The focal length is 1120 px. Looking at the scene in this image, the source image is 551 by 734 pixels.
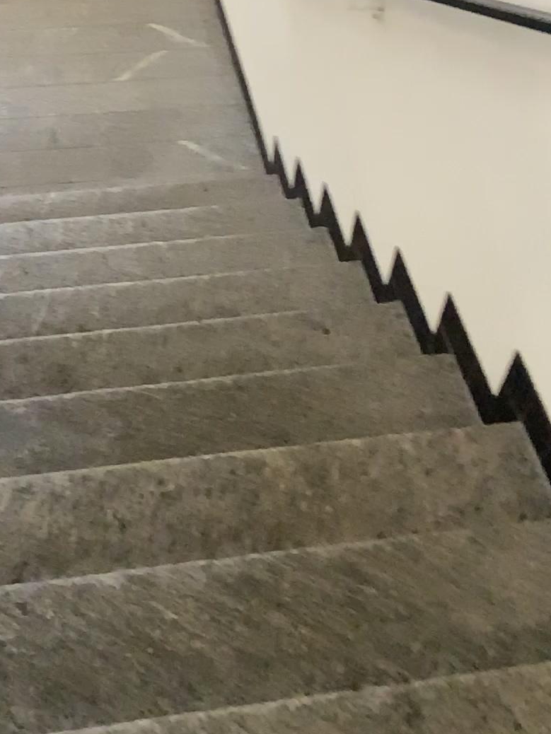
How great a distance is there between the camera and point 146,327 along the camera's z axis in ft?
9.42

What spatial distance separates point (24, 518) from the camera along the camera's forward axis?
205cm

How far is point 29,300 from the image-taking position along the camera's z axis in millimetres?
3018

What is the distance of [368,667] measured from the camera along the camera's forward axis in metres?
1.73

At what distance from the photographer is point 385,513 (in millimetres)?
2072

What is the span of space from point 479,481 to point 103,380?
0.91 m

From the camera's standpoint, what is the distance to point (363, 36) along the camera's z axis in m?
2.82

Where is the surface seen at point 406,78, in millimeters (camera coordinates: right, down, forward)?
(302, -666, 2583)

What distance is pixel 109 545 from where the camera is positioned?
2000mm

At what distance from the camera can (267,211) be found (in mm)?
3807

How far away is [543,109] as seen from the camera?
6.46ft

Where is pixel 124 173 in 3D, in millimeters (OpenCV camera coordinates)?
(-561, -720, 4133)

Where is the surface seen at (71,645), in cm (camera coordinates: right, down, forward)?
(-31, 42, 172)

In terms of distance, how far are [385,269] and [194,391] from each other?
651mm

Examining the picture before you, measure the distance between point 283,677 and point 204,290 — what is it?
1575 mm
